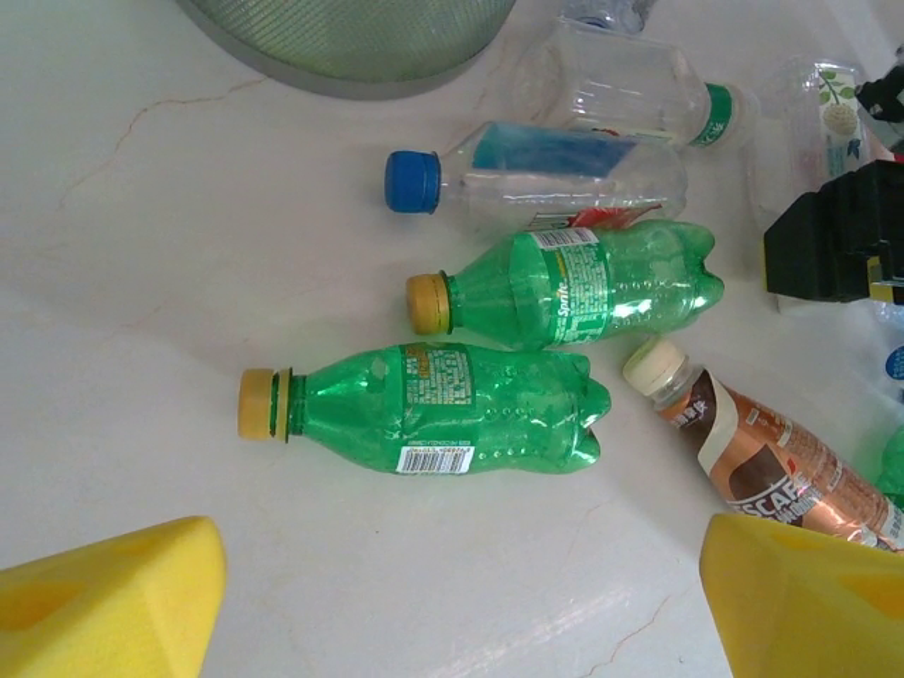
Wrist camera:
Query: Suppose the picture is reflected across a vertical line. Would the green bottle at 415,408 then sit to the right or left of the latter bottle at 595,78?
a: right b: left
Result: a
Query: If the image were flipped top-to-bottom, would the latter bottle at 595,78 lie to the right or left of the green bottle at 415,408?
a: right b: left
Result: a
